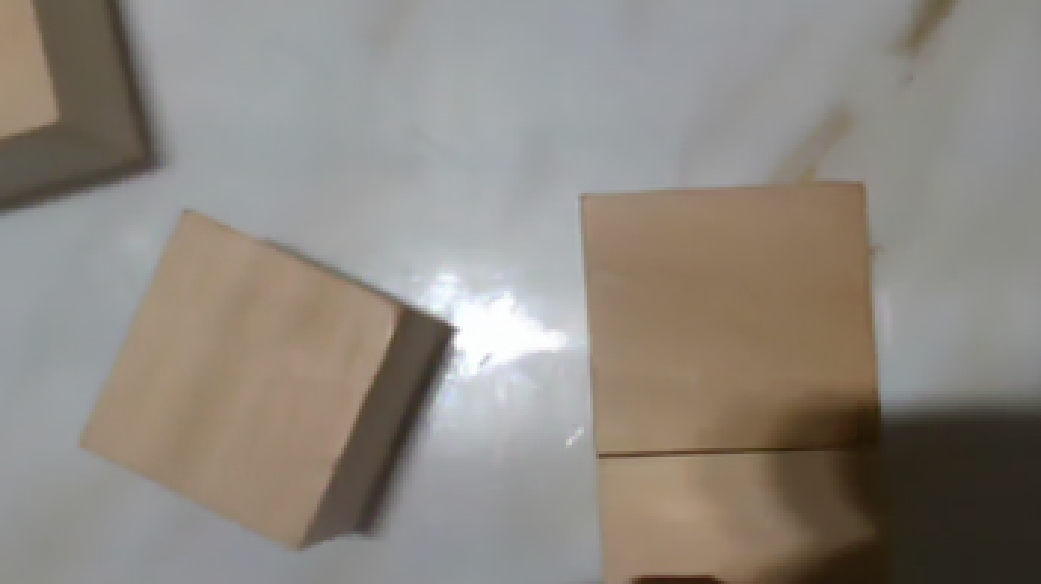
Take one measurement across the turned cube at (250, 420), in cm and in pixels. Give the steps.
Actual size ~ 5.0 cm
Edge pixels: (211, 508), (320, 265)
Apparent size = sqrt((320 - 211)**2 + (508 - 265)**2) = 266 px
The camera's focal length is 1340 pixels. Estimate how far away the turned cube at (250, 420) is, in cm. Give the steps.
Distance = focal length * actual size / apparent size = 1340 * 5.0 / 266 = 25.2 cm
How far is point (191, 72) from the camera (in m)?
0.307
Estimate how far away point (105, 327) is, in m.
0.307
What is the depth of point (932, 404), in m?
0.281
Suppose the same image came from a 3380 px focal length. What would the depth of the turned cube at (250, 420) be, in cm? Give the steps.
Distance = focal length * actual size / apparent size = 3380 * 5.0 / 266 = 63.5 cm
